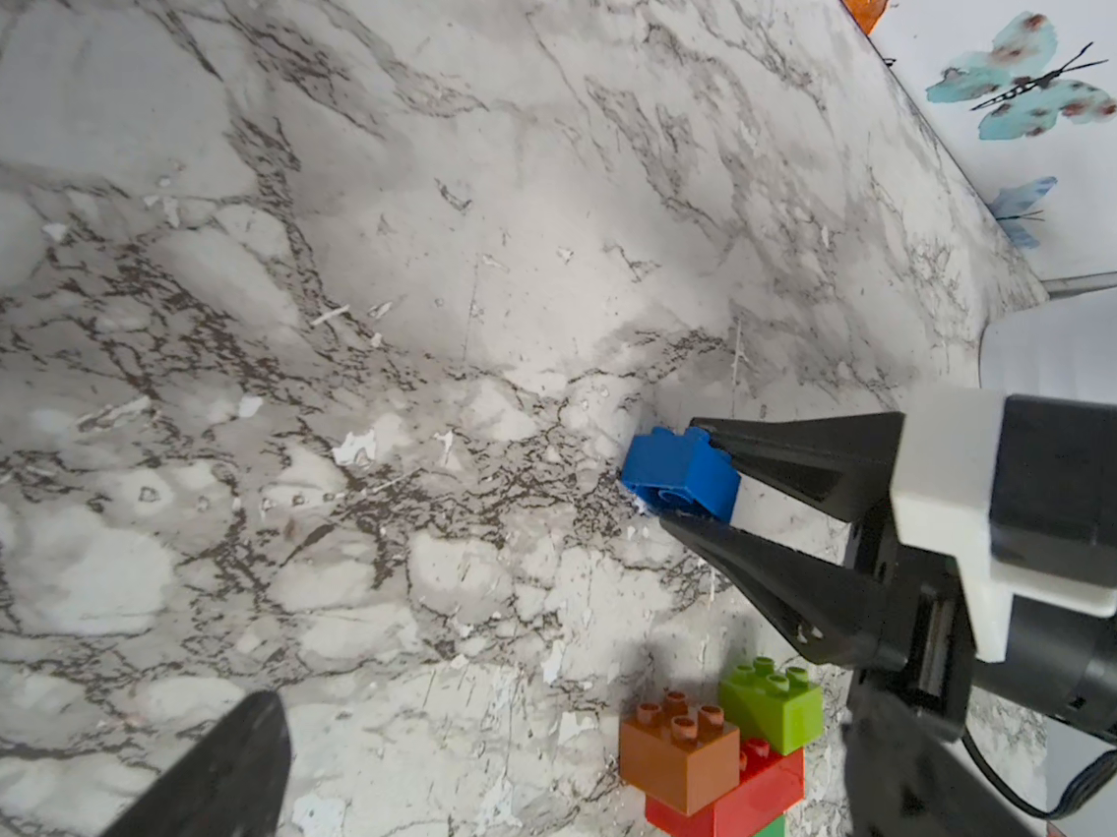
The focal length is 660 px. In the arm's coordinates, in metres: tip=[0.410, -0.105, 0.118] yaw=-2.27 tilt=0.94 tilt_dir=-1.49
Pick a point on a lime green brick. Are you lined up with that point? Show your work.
Lime green brick: at (775, 703)
Going straight down, the gripper lands at: (277, 597)
Error right in the image ≈ 0.188 m
Error up in the image ≈ -0.062 m
Image right, in the arm's axes = (cos(yaw), sin(yaw)) = (cos(-2.27), sin(-2.27)) = (-0.644, -0.765)
Image up, in the arm's axes = (-sin(yaw), cos(yaw)) = (0.765, -0.644)
Move = error right × image right + error up × image up = 0.188 × (-0.644, -0.765) + (-0.062) × (0.765, -0.644) = (-0.169, -0.104) m
Target = tip + move = (0.410, -0.105) + (-0.169, -0.104) = (0.241, -0.209) m
Length of the move = √((-0.169)² + (-0.104)²) = 0.198 m
Lined up (within 0.02 m)? 0.198 ≥ 0.02, so no
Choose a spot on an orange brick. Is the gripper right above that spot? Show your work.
Orange brick: at (676, 740)
Going straight down, the gripper lands at: (277, 597)
Error right in the image ≈ 0.131 m
Error up in the image ≈ -0.061 m
Image right, in the arm's axes = (cos(yaw), sin(yaw)) = (cos(-2.27), sin(-2.27)) = (-0.644, -0.765)
Image up, in the arm's axes = (-sin(yaw), cos(yaw)) = (0.765, -0.644)
Move = error right × image right + error up × image up = 0.131 × (-0.644, -0.765) + (-0.061) × (0.765, -0.644) = (-0.131, -0.061) m
Target = tip + move = (0.410, -0.105) + (-0.131, -0.061) = (0.279, -0.166) m
Length of the move = √((-0.131)² + (-0.061)²) = 0.145 m
Lined up (within 0.02 m)? 0.145 ≥ 0.02, so no
